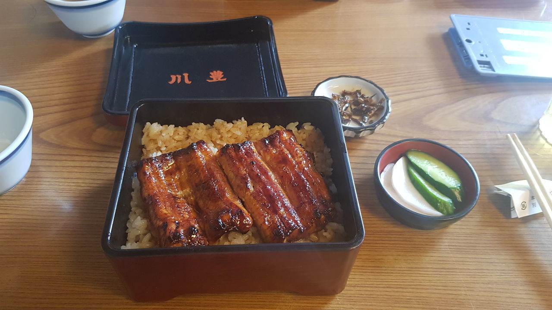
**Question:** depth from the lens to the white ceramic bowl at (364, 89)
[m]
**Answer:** 0.452 m.

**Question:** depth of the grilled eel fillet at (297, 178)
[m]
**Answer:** 0.342 m.

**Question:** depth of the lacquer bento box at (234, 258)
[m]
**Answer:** 0.277 m.

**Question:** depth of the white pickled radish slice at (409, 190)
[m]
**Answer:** 0.360 m.

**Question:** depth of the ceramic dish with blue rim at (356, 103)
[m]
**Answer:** 0.432 m.

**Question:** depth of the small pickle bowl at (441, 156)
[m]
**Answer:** 0.378 m.

